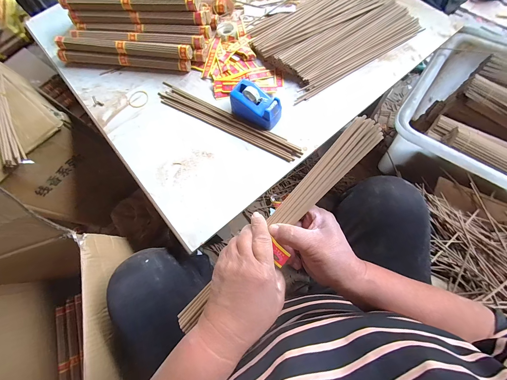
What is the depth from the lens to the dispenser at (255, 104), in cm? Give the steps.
Opposite edges: (232, 90), (279, 120)
Real size across the line of sight ≈ 11.3 cm
Apparent size = √((279 - 232)² + (120 - 90)²) = 56 px
Focal length ≈ 230 px
Depth = focal length × real size / apparent size = 230 × 11.3 / 56 = 46.4 cm
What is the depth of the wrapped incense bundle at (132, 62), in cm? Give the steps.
Opposite edges: (57, 56), (191, 67)
Real size across the line of sight ≈ 31.5 cm
Apparent size = √((191 - 57)² + (67 - 56)²) = 134 px
Depth = focal length × real size / apparent size = 230 × 31.5 / 134 = 54.1 cm
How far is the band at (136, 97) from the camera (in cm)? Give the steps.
Opposite edges: (127, 99), (148, 99)
Real size across the line of sight ≈ 4.7 cm
Apparent size = 148 - 127 = 21 px
Depth = focal length × real size / apparent size = 230 × 4.7 / 21 = 51.5 cm
